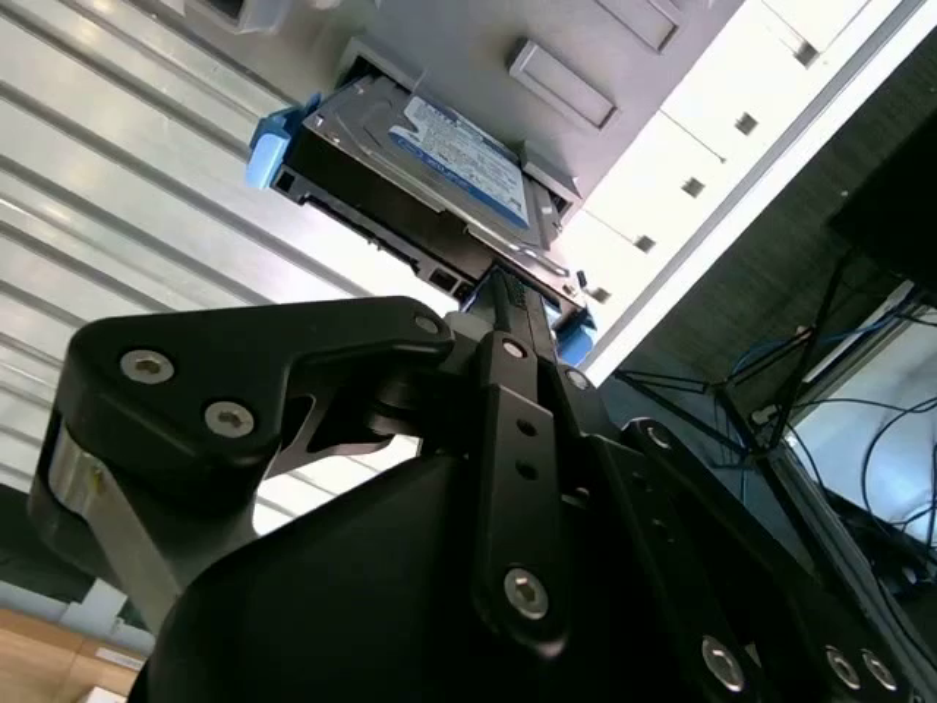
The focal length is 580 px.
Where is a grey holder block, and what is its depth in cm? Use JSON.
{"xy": [535, 66], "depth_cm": 27.3}
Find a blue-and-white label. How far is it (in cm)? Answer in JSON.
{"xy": [447, 142], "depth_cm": 22.8}
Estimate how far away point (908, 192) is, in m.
1.11
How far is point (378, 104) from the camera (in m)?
0.21
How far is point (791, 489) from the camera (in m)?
1.01
